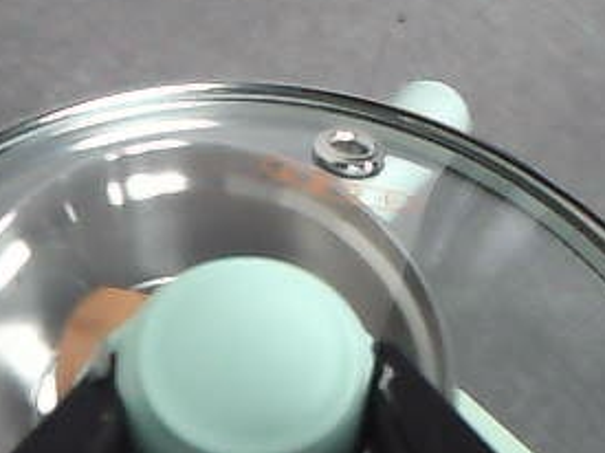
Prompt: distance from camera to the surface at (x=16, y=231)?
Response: 6.9 in.

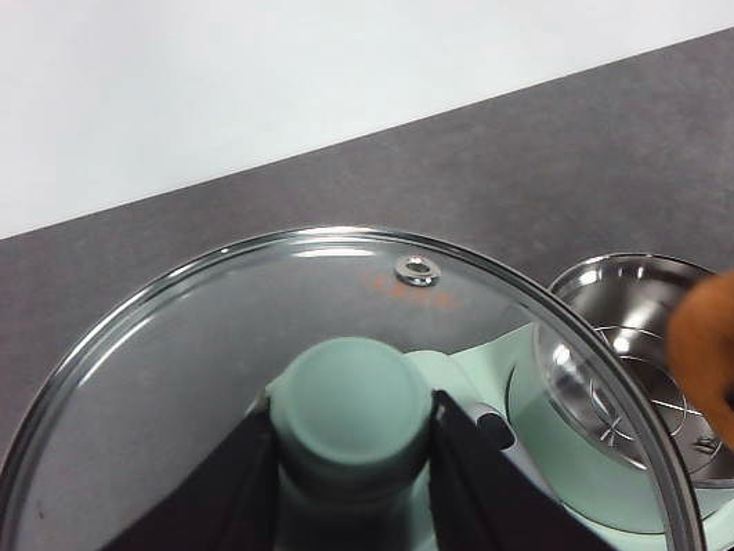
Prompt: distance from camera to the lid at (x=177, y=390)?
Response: 6.5 in.

